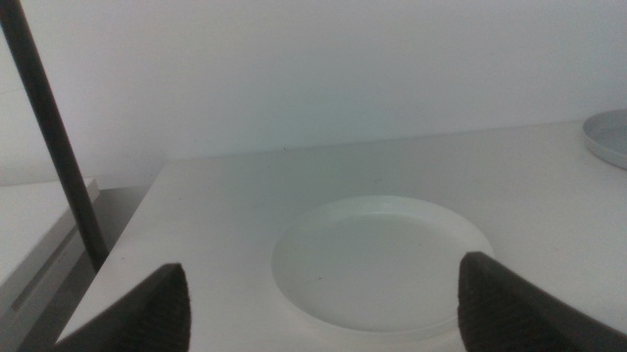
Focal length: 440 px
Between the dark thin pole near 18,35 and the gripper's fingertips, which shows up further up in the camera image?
the dark thin pole near 18,35

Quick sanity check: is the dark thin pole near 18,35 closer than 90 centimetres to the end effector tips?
yes

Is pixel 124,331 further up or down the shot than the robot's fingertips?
down

